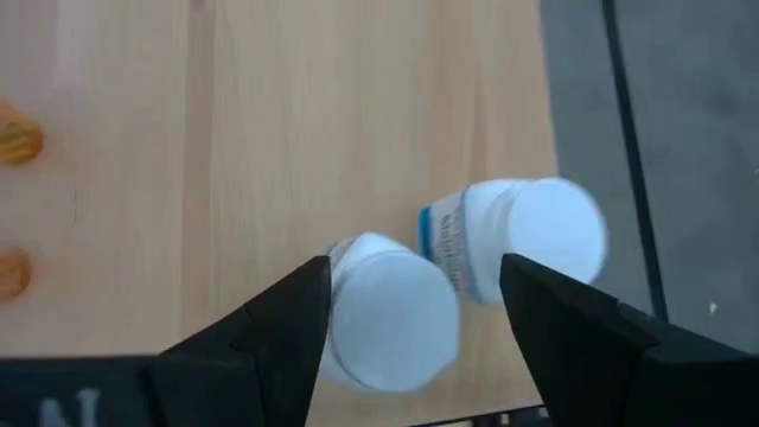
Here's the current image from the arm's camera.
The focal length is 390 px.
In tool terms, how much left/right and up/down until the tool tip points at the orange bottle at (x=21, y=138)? 26.4 cm to the left / 1.1 cm up
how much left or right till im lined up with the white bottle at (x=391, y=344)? 0.7 cm to the left
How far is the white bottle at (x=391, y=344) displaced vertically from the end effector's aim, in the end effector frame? 0.3 cm down
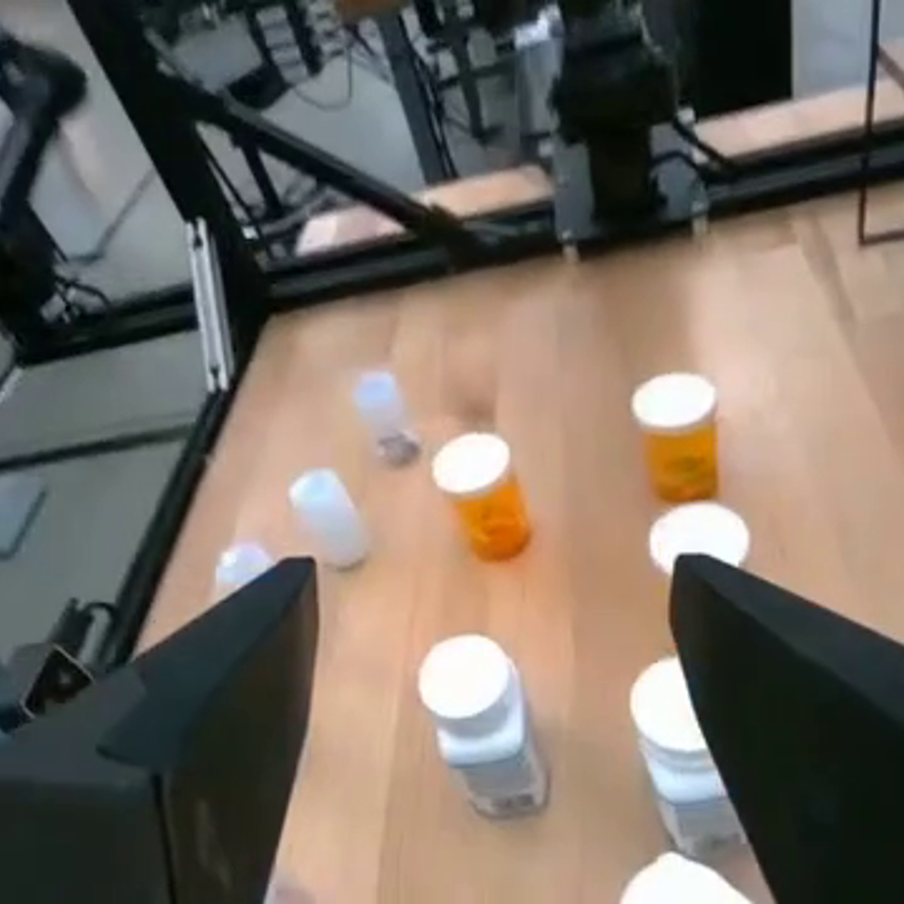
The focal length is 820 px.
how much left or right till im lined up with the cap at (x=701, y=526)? 11.4 cm to the right
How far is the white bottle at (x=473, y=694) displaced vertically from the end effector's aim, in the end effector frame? 15.1 cm down
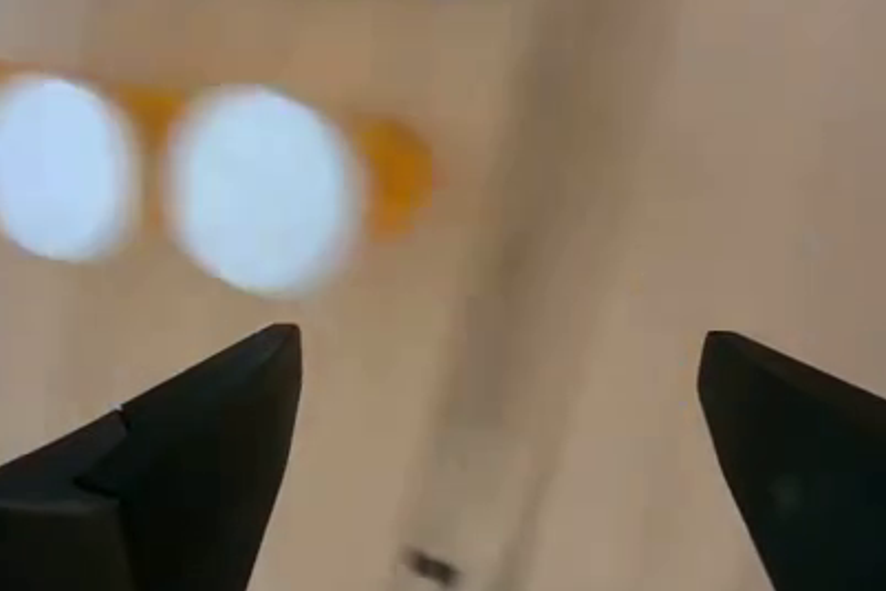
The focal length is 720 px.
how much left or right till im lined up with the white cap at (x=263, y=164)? 4.8 cm to the left
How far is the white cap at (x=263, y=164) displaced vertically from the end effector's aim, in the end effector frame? 1.8 cm up
